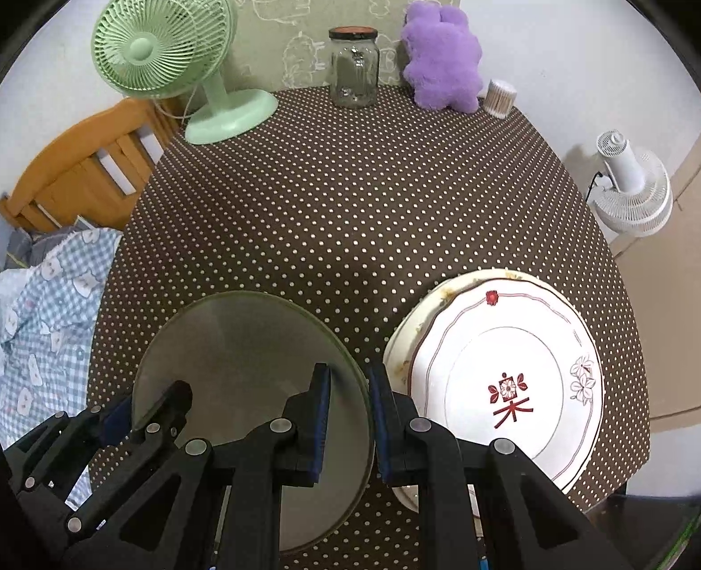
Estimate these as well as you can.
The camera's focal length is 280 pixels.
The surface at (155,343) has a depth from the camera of 11.5 centimetres.
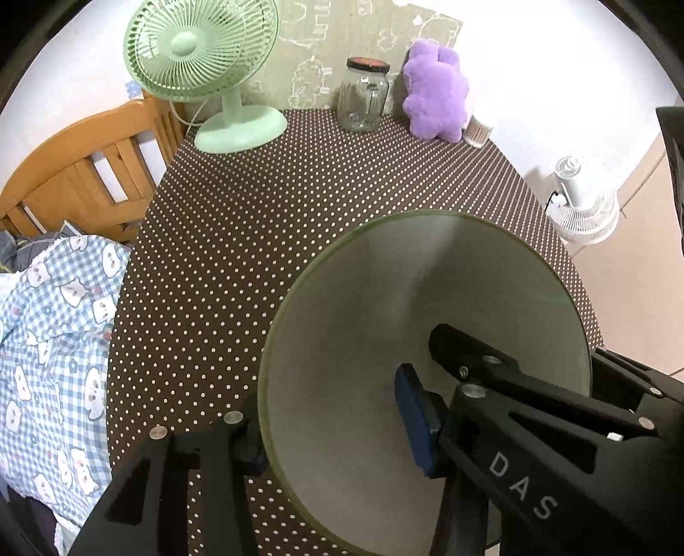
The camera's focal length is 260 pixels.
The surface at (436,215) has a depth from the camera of 8.9 centimetres.
